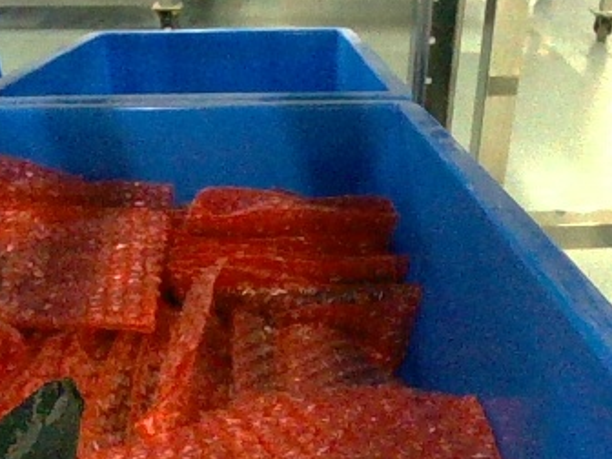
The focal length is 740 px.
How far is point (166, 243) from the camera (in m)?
0.460
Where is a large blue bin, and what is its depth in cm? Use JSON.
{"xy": [299, 64], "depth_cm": 99.8}
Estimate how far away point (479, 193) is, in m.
0.346
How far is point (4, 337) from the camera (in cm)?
34.4
